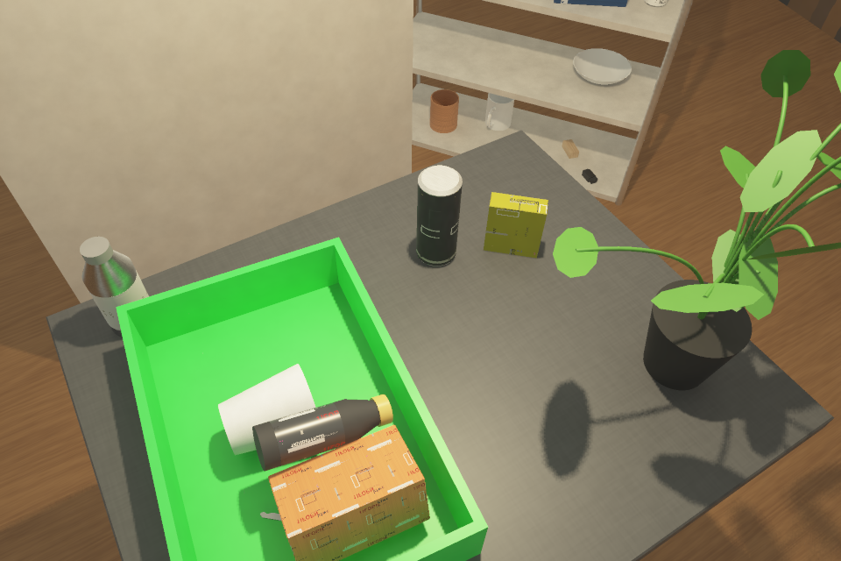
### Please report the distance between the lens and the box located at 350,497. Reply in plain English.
The box located at 350,497 appears at a camera distance of 59.4 cm.

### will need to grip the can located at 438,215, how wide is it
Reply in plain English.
The can located at 438,215 is roughly 5.0 cm across.

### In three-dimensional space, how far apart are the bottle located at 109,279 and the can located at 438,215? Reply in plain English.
The distance of the bottle located at 109,279 from the can located at 438,215 is about 37.4 cm.

